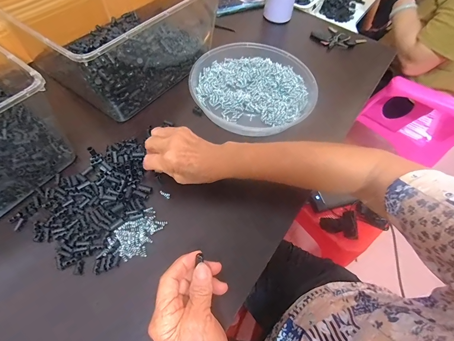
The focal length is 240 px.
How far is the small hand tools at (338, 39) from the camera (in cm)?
59.1
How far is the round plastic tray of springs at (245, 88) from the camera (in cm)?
46.5
